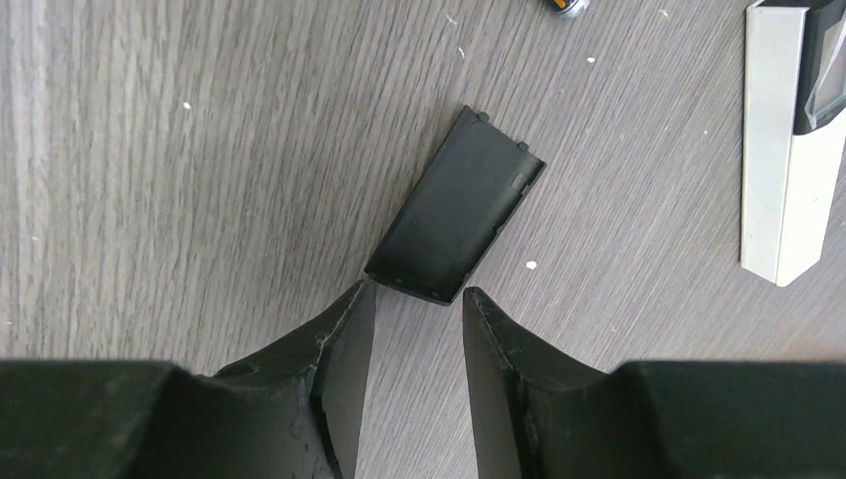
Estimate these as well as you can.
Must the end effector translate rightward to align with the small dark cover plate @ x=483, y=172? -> Yes.
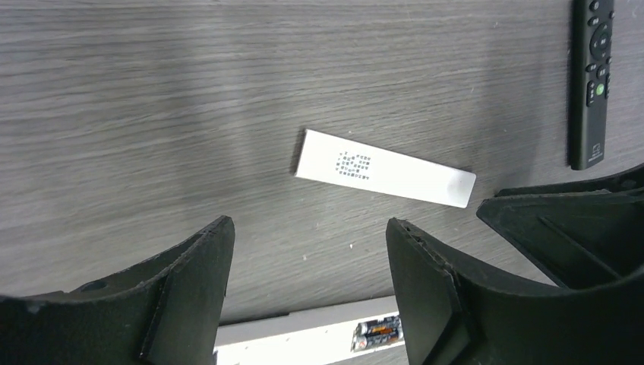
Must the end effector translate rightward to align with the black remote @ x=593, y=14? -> Yes.
